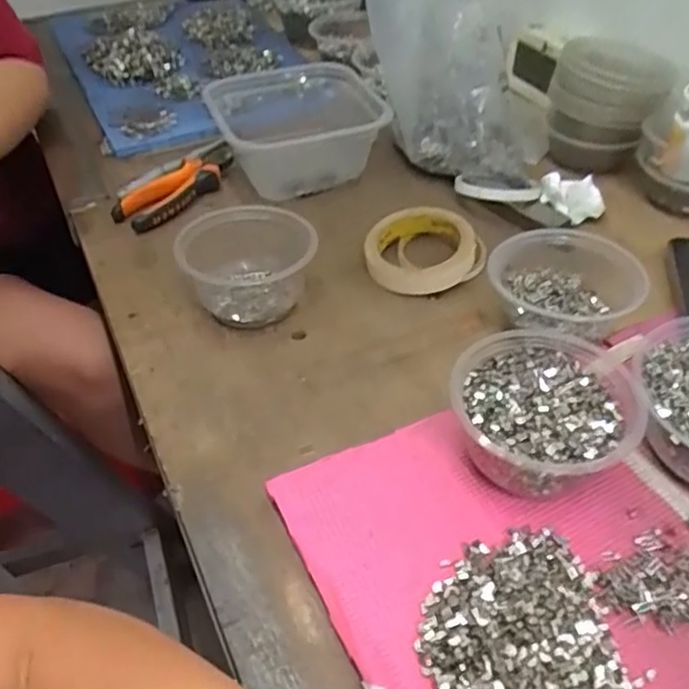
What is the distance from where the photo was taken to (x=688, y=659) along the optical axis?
35.8 cm

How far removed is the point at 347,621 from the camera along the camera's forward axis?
1.249 ft

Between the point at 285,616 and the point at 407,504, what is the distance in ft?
0.33

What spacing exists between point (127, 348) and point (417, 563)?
0.30 metres

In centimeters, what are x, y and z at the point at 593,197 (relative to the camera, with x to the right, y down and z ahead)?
(24.4, -14.5, 66.2)

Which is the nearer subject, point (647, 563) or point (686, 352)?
point (647, 563)

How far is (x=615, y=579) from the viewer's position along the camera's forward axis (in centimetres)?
38.8

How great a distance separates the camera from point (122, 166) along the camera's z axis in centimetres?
75.5

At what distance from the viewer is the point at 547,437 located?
405mm

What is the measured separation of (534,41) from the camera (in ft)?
2.73

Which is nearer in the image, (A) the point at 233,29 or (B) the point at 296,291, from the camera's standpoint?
(B) the point at 296,291

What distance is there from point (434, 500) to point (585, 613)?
10.8 centimetres

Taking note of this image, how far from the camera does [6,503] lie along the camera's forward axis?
3.691ft

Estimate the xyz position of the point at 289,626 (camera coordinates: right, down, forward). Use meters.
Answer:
(-0.032, 0.163, 0.389)

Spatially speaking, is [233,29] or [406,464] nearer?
[406,464]

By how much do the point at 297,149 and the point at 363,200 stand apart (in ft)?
0.27

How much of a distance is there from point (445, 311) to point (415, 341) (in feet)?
0.15

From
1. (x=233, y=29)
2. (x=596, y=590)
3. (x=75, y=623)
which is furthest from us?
(x=233, y=29)

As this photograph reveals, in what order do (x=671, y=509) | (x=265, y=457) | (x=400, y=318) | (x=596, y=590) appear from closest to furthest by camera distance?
(x=596, y=590)
(x=671, y=509)
(x=265, y=457)
(x=400, y=318)

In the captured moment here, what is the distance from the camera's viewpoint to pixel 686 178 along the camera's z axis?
0.64 metres

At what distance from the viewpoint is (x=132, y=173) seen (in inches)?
29.33

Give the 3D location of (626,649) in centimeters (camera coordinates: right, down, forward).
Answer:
(15.1, 16.3, 36.1)

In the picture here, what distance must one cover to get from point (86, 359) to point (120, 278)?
15.1 centimetres
